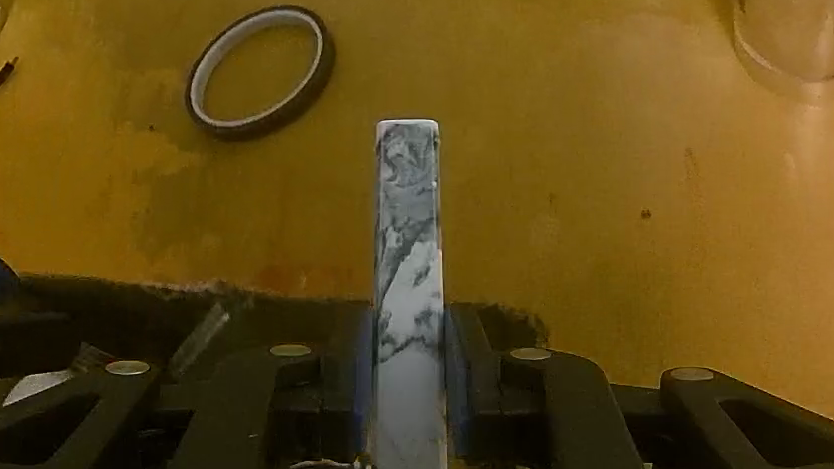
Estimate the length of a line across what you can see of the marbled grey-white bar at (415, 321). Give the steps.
Real span: about 1.1 cm
Edge pixels: (376, 323), (443, 321)
Span in pixels = sqrt((443 - 376)^2 + (323 - 321)^2) = 67 px
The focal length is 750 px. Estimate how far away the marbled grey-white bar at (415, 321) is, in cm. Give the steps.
Depth = focal length * real span / span in pixels = 750 * 1.1 / 67 = 12.3 cm
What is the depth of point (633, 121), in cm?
32.3
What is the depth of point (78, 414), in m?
0.079
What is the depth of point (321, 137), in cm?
37.6
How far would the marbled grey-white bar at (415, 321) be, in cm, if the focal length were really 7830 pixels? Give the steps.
Depth = focal length * real span / span in pixels = 7830 * 1.1 / 67 = 128.6 cm
